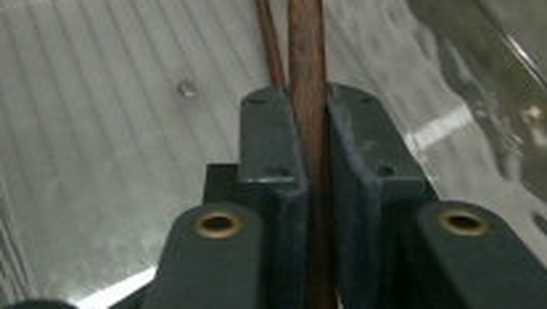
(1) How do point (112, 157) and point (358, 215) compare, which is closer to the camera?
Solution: point (358, 215)
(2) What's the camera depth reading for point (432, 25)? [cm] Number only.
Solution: 18.9
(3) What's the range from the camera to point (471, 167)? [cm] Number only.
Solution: 20.1
